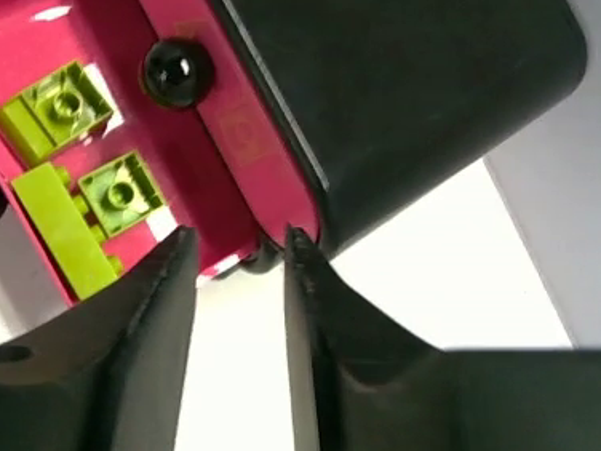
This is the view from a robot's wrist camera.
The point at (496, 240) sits 52.8 cm from the camera.
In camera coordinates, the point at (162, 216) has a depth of 32.2 cm.
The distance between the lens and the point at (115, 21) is 31.1 cm.
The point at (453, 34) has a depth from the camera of 28.2 cm.
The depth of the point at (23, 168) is 28.7 cm.
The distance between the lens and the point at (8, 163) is 28.1 cm.
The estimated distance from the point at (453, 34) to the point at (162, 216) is 16.8 cm.
